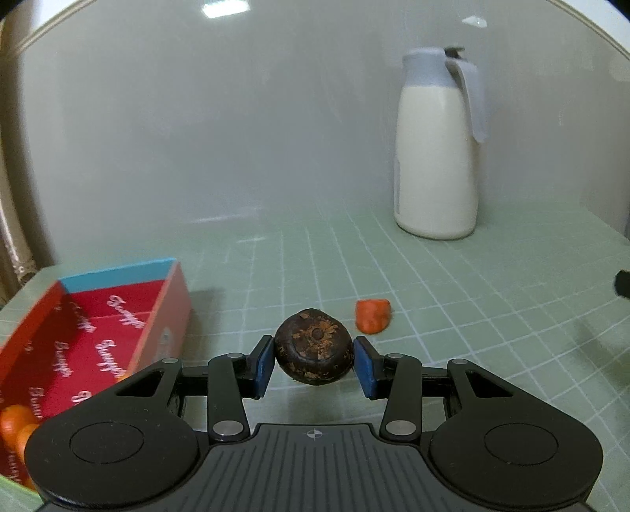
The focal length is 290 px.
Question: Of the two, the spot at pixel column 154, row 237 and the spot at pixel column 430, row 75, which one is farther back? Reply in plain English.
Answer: Farther: the spot at pixel column 154, row 237

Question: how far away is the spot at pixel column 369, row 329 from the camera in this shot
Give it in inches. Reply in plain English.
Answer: Looks like 9.3 in.

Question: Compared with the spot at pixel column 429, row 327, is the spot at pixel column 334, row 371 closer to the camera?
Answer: Yes

